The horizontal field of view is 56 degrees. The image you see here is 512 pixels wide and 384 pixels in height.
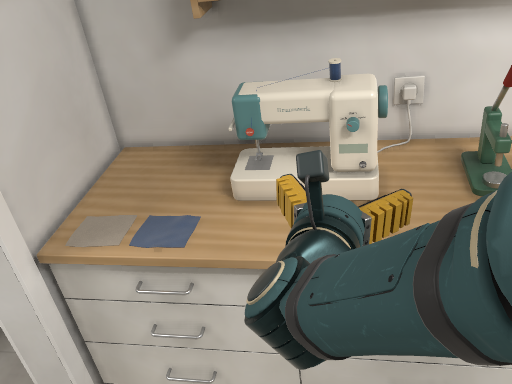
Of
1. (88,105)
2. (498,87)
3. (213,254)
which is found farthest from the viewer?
(88,105)

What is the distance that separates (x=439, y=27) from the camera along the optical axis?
1.309m

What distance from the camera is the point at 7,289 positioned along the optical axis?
48.09 inches

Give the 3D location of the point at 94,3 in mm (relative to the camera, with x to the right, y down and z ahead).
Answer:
(-479, -559, 1434)

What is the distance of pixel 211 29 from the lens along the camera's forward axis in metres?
1.417

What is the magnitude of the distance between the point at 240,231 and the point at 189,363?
47.9 centimetres

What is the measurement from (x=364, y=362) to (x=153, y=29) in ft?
3.683

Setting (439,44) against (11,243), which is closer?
(11,243)

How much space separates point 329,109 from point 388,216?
0.711m

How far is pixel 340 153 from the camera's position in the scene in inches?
47.50

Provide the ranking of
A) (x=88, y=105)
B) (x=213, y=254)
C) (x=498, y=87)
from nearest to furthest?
(x=213, y=254) → (x=498, y=87) → (x=88, y=105)

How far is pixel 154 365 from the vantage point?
4.752ft

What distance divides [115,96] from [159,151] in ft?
0.749

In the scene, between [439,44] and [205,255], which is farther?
[439,44]

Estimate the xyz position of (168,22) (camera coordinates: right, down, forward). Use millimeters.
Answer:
(-258, -500, 1427)

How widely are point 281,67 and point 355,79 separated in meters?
0.325

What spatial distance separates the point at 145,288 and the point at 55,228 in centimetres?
31.7

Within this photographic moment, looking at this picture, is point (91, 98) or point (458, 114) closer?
point (458, 114)

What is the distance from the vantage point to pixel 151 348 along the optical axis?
1.404 metres

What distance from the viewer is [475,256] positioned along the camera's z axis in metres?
0.183

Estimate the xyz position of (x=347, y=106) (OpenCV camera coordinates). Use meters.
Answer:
(0.215, -0.201, 1.135)

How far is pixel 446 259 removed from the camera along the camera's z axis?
0.671 feet

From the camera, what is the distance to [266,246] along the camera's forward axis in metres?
1.145
